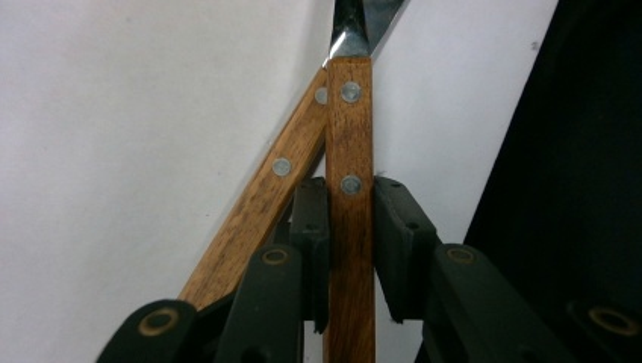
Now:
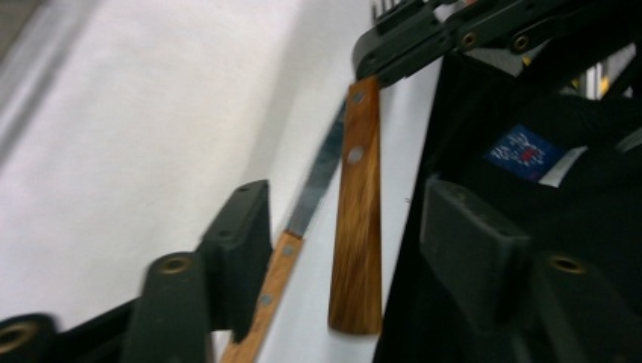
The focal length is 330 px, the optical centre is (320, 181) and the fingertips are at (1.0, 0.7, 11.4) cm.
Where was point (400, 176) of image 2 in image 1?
[529, 6]
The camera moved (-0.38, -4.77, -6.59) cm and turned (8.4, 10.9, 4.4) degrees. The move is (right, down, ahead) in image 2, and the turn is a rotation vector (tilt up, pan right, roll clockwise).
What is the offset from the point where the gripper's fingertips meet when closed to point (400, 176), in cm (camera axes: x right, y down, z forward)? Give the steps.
In image 1: (529, 6)
Lens distortion: small
Corrected for the turn = (529, 6) rotated by (-8.4, -10.9, -4.4) degrees = (430, 65)
Disparity in y = 65 - 176 = -111 px
Pixels from centre = 65 - 181 = -116 px
Depth = (focal length · move down - pixels from centre · move ahead) / disparity = (330 · (-4.77) - (-116) · (-6.59)) / (-111) = (-1574.1 - 764.44) / (-111) = -2338.54 / (-111) = 21.1 cm
Right of the camera = (x - centre x) · depth / focal length = (400 - 320) · 21.1 / 330 = 5.1 cm
Down from the camera = (y - centre y) · depth / focal length = (176 - 181) · 21.1 / 330 = -0.3 cm
From the fingertips = (right, down, depth) - fingertips = (5.1, -0.3, 21.1) - (1.0, 0.7, 11.4) = (4.1, -1.0, 9.7) cm
Between the fingers? no
